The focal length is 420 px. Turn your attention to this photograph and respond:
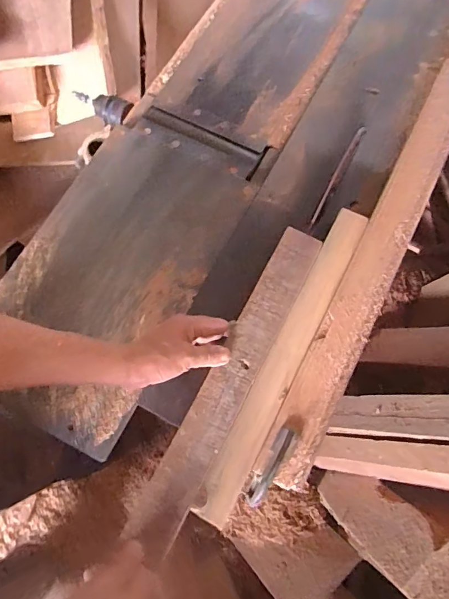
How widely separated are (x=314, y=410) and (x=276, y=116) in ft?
1.60

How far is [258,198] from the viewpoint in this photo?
660 millimetres

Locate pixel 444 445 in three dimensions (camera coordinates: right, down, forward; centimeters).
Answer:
(33.3, 22.1, 62.7)

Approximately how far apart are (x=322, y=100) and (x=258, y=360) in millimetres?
481

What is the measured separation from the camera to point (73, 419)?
0.55 meters

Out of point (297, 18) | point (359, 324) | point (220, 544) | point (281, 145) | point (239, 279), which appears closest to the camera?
point (359, 324)

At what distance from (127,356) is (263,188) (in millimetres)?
351

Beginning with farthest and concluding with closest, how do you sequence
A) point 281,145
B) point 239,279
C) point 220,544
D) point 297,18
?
point 220,544, point 297,18, point 281,145, point 239,279

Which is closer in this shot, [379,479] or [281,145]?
[281,145]

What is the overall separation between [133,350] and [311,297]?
0.26 metres

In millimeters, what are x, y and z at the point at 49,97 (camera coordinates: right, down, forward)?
(-437, -505, 1083)

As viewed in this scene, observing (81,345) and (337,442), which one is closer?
(81,345)

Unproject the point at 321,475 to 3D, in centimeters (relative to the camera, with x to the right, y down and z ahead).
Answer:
(21.4, 38.6, 91.6)

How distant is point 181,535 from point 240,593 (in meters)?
0.21

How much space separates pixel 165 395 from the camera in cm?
56.8

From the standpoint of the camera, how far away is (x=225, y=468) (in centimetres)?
51.4

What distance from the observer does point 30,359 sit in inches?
16.21

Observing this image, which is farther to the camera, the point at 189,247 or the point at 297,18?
the point at 297,18

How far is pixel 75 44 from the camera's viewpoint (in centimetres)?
114.7

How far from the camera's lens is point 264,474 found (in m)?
0.49

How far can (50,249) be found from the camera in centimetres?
63.9

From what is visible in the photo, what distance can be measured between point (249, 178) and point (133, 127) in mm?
213

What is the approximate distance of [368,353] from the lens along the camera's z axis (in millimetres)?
1022
